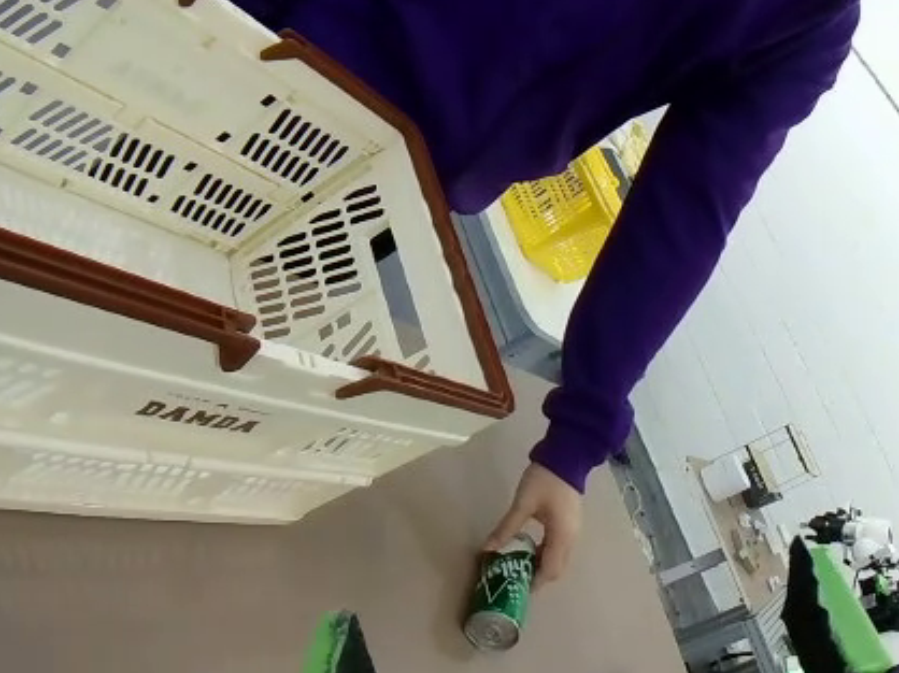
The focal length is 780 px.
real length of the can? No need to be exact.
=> Approximately 11 cm.
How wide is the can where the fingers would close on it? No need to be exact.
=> Approximately 5 cm.
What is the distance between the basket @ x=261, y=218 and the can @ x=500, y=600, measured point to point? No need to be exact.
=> Approximately 39 cm.
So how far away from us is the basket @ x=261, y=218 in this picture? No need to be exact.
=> Approximately 60 cm.
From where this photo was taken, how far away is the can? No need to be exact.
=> Approximately 69 cm.
